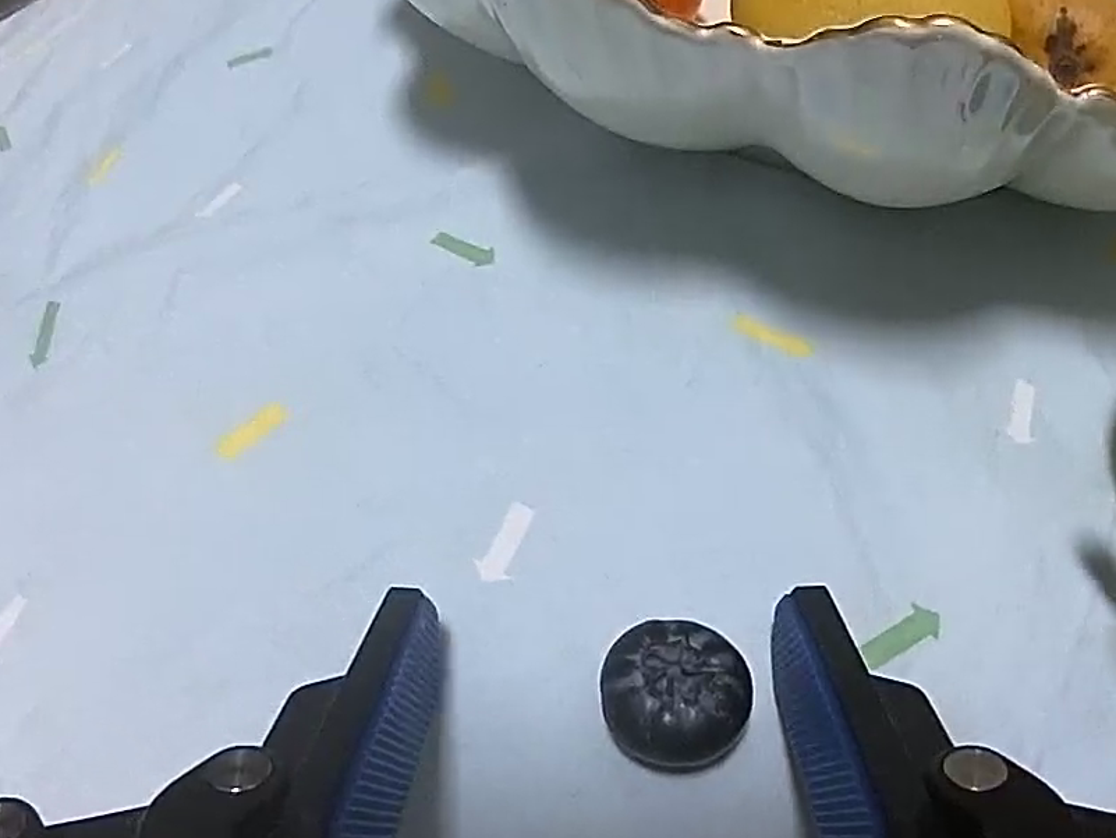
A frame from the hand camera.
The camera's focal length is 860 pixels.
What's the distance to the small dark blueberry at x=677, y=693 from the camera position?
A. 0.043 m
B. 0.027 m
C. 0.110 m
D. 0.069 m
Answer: C
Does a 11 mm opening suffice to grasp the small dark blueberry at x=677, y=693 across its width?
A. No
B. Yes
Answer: A
